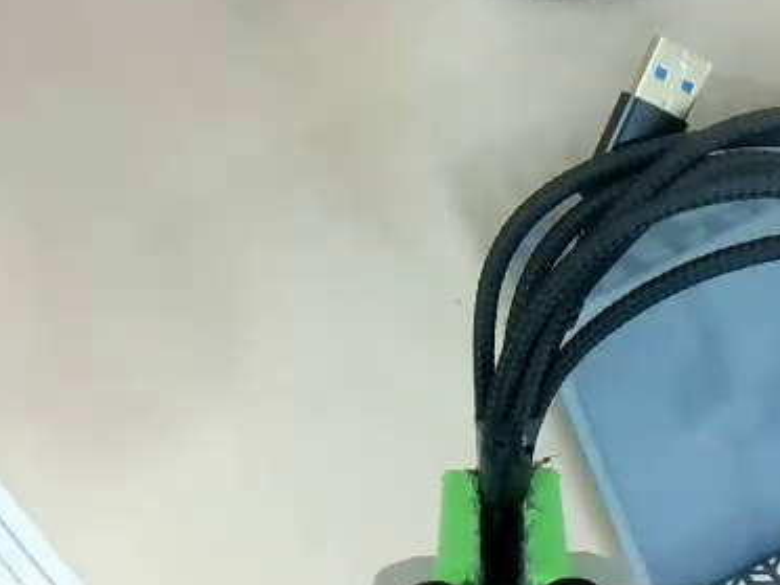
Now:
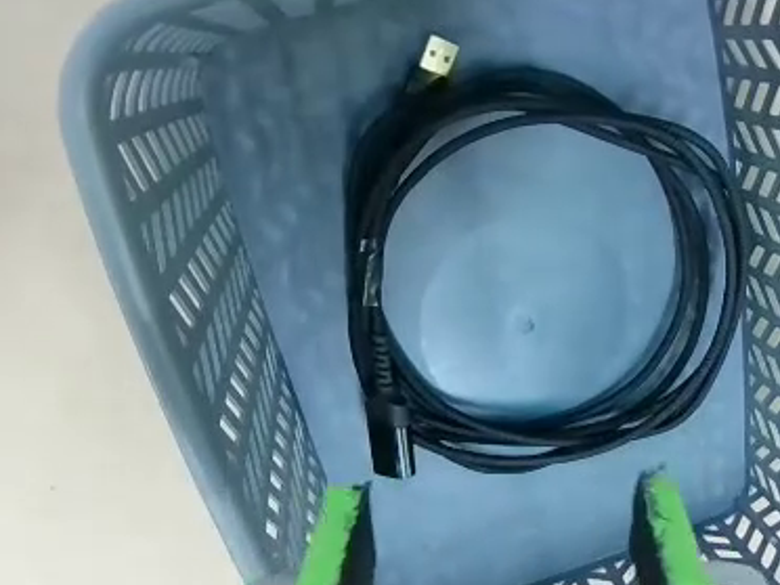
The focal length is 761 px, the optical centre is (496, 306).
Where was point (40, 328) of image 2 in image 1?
[390, 453]
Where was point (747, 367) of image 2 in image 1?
out of view
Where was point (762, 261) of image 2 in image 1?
out of view
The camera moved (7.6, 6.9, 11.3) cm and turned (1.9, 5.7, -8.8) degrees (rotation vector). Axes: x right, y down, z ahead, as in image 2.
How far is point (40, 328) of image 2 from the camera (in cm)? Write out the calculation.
Same point in image 1: (390, 453)
Lens distortion: too large to triangulate
Estimated depth ≈ 26.5 cm
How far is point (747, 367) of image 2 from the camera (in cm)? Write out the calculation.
Same point in image 1: out of view, so can't triangulate
Estimated depth ≈ 34.1 cm
